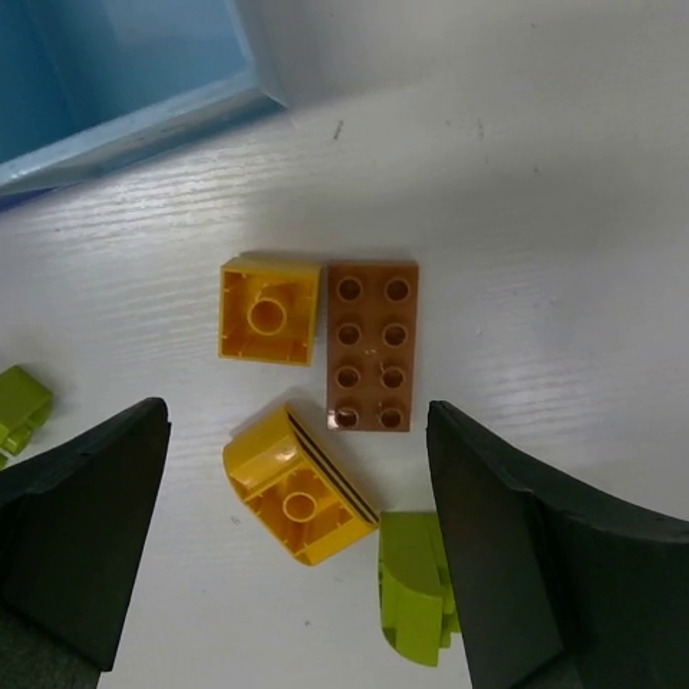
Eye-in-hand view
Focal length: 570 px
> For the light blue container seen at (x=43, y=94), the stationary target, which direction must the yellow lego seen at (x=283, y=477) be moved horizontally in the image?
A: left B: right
A
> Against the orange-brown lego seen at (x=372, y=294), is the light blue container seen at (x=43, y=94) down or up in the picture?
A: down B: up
B
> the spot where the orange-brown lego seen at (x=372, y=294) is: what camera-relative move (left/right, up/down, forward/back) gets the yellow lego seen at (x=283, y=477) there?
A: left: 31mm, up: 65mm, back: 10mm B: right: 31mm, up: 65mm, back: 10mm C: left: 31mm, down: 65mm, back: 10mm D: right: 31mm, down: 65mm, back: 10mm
B
